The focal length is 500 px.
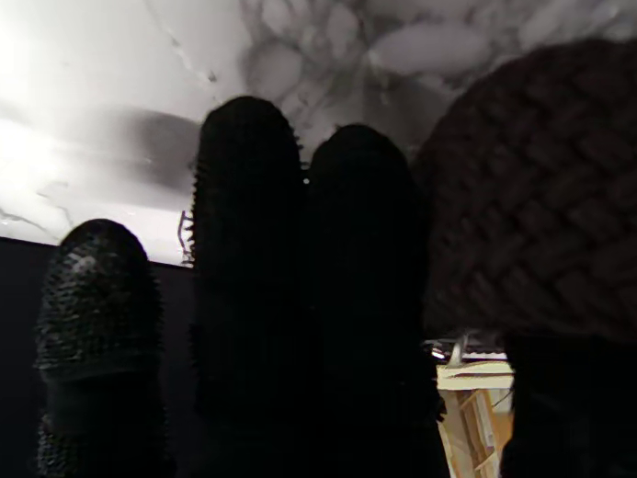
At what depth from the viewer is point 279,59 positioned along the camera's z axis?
0.09 metres

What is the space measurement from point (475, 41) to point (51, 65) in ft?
0.24

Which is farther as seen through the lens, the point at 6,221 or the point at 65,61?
the point at 6,221

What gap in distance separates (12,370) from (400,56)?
13.1 cm

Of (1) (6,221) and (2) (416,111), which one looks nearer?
(2) (416,111)

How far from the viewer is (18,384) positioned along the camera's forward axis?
0.14 metres

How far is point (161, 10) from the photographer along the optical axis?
8.0 cm

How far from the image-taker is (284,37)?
0.09 m

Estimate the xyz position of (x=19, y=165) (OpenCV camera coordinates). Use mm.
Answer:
(-65, -16, 119)

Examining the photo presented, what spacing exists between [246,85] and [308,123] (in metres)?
0.02

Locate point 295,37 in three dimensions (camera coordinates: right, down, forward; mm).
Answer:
(-3, -33, 86)

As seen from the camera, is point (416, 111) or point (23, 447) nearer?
point (416, 111)

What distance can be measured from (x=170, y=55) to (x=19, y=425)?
4.38 inches

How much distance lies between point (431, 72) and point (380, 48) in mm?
12

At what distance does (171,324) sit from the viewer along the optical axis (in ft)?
0.57

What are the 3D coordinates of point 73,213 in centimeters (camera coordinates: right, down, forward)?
(-6.4, -0.6, 14.0)

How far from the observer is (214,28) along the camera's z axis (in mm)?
84

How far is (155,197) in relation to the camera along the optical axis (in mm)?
134

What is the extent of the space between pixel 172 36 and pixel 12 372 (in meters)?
0.11

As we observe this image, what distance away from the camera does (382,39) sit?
0.283 feet

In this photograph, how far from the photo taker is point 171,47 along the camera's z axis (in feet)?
0.29
